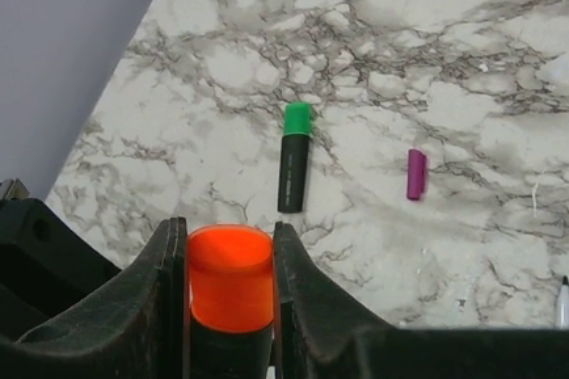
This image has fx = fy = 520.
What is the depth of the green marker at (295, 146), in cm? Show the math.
Actual size ~ 10.8 cm
Edge pixels: (288, 213), (300, 102)
Apparent size = sqrt((300 - 288)**2 + (213 - 102)**2) = 112 px
Depth = focal length * actual size / apparent size = 520 * 10.8 / 112 = 50.1 cm
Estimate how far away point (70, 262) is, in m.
0.177
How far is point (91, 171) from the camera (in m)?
0.646
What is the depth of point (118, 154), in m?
0.631
